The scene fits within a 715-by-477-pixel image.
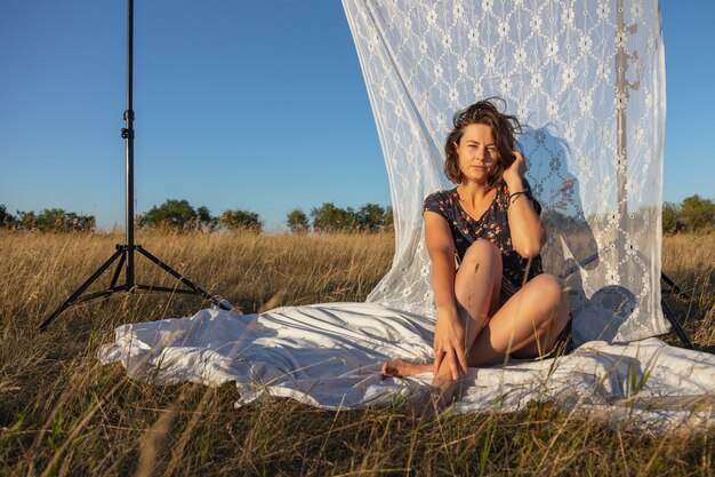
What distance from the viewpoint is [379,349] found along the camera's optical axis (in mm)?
2639

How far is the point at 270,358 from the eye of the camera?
2.29 meters

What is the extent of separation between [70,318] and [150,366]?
132 centimetres

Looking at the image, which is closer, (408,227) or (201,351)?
(201,351)

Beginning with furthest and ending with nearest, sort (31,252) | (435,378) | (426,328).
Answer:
1. (31,252)
2. (426,328)
3. (435,378)

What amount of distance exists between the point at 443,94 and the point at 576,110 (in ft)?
2.42

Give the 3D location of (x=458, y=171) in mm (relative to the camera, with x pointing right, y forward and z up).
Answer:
(524, 2855, 349)

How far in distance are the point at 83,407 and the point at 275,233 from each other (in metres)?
5.60

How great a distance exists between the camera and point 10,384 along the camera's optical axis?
6.61 feet

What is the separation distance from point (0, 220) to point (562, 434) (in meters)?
10.1

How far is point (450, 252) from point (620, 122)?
3.57 ft

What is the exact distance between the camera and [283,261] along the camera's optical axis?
552 centimetres

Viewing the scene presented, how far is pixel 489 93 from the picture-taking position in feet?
10.2

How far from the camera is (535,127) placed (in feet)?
9.81

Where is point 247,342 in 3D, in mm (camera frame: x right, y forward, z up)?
(-523, 2613, -493)

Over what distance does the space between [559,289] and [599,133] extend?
1122mm

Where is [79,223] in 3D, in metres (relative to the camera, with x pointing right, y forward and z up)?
(-3.59, 7.11, 0.19)

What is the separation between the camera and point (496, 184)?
268 cm

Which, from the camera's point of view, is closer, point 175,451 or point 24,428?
point 175,451

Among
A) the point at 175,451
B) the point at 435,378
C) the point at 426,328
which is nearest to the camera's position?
the point at 175,451

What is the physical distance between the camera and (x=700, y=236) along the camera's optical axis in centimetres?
574

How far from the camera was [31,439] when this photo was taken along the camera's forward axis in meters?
1.60

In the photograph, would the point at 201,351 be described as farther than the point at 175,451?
Yes
